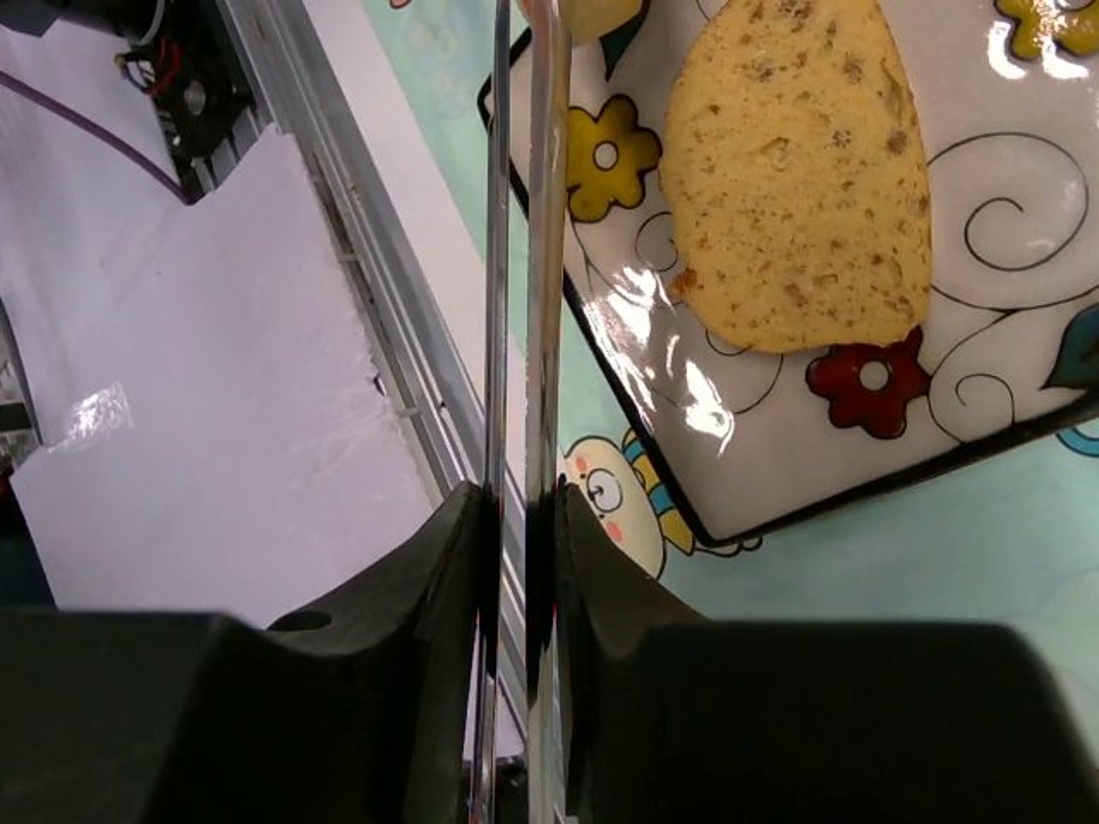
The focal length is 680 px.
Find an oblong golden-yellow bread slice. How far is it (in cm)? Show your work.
Location: (795, 163)
Edges: (662, 181), (924, 166)
Size in pixels = √((924 - 662)² + (181 - 166)²) = 262 px
Actual size ≈ 7.8 cm
Depth = focal length × actual size / size in pixels = 680 × 7.8 / 262 = 20.2 cm
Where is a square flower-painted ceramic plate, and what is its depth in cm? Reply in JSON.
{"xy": [761, 442], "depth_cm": 24.0}
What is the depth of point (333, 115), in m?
0.361
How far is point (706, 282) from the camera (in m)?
0.221
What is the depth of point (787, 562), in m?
0.255
